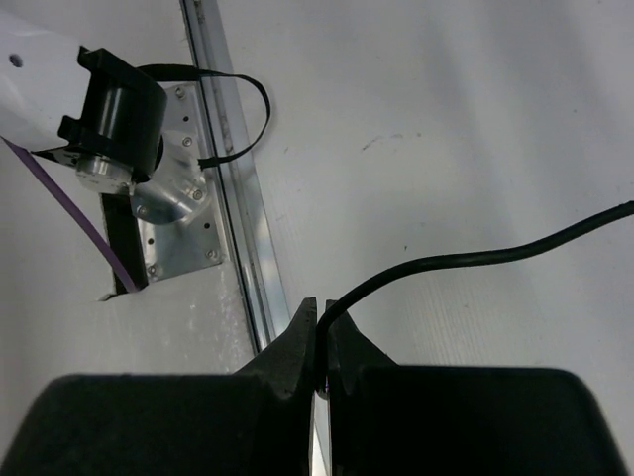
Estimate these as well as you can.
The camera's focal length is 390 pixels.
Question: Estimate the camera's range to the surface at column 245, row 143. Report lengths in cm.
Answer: 40.4cm

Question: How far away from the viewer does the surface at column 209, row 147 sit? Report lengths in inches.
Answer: 15.8in

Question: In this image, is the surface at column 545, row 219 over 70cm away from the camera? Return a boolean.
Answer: false

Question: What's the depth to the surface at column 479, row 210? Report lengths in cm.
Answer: 37.2cm

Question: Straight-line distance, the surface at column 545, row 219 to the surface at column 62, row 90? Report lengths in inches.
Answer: 15.5in

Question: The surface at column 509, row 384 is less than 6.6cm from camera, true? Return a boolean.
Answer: true

